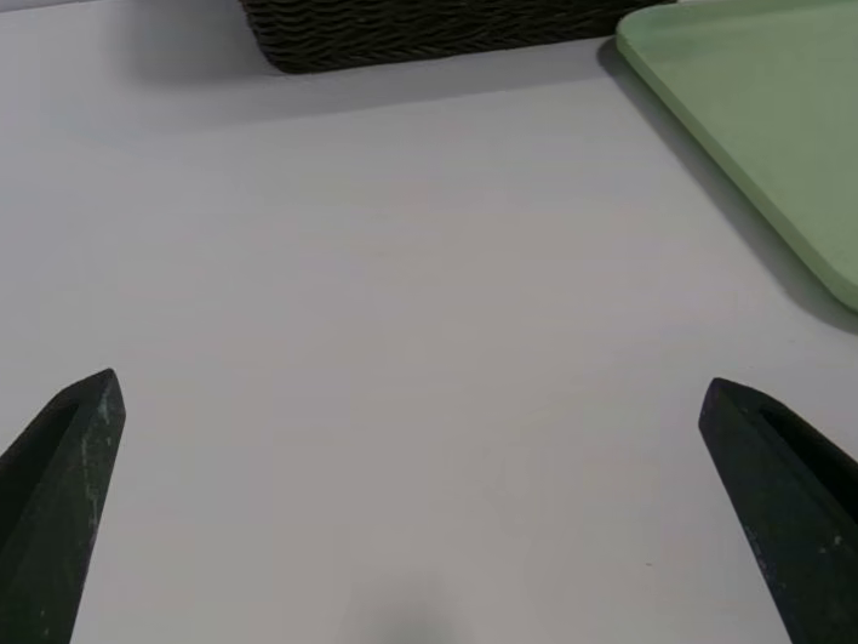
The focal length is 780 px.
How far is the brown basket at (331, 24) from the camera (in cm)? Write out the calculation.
Real span: about 20.3 cm
Edge pixels: (251, 26), (615, 26)
Span in pixels = 615 - 251 = 364 px
Distance from the camera = focal length * real span / span in pixels = 780 * 20.3 / 364 = 43.5 cm
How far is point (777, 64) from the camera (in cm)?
39.8
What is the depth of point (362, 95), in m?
0.415
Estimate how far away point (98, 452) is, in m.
0.111
